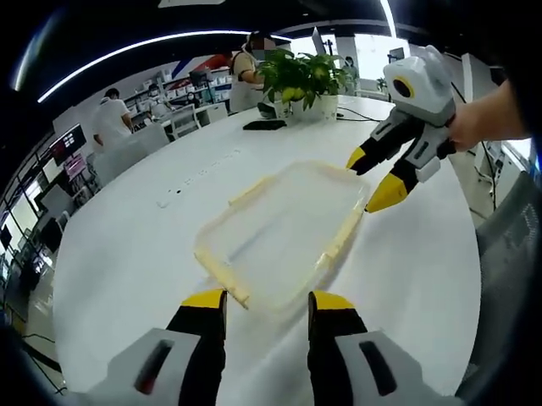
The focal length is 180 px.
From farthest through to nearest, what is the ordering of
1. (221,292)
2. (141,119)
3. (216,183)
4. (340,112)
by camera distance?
(141,119) > (340,112) > (216,183) > (221,292)

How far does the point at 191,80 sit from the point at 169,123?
2.035 metres

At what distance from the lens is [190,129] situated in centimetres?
277.4

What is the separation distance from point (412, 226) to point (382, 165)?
0.601 feet

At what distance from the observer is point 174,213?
12.06 inches

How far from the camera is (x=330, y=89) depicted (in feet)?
1.735

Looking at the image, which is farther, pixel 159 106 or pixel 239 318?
pixel 159 106

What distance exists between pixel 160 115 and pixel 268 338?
16.794ft

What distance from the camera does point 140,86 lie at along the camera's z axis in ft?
10.866

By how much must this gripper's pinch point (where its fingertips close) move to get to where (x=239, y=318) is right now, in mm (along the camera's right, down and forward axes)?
(-27, 59, 30)

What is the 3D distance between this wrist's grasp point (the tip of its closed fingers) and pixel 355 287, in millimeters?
103

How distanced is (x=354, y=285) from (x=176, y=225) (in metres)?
0.279

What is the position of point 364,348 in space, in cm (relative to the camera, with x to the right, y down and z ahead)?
(3.7, 5.3, 4.6)

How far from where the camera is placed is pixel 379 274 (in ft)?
0.530

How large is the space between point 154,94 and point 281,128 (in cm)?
572.5

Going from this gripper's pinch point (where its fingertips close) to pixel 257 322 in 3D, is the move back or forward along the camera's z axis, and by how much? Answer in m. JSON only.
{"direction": "forward", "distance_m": 0.025}

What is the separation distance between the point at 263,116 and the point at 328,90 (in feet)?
1.137

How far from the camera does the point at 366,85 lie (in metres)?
2.459

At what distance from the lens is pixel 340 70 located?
1.553ft

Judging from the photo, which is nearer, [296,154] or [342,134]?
[296,154]

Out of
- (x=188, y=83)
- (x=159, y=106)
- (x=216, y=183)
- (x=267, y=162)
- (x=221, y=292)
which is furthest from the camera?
(x=188, y=83)

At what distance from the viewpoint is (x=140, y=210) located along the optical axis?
0.341 meters

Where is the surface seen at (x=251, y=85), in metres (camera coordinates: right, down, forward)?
(-0.145, -1.012, 1.197)

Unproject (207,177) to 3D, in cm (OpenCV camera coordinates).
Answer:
(-14.3, -7.4, 39.2)

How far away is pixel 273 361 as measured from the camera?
116 millimetres

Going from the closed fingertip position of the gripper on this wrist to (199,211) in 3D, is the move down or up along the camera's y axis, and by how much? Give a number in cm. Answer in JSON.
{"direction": "up", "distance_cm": 4.8}
